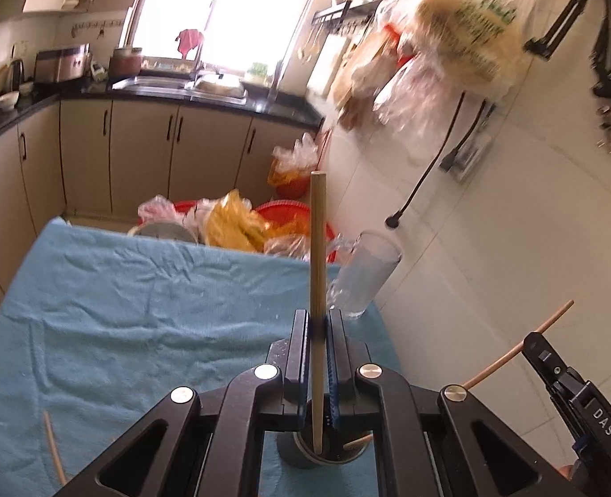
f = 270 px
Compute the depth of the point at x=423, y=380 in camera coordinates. 51.3 cm.
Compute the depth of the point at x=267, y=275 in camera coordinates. 50.6 cm.
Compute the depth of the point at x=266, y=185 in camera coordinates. 143.8 cm.
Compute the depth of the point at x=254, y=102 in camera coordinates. 129.5 cm.
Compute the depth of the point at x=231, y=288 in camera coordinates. 45.2 cm.
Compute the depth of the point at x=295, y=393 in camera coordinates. 7.5 cm.
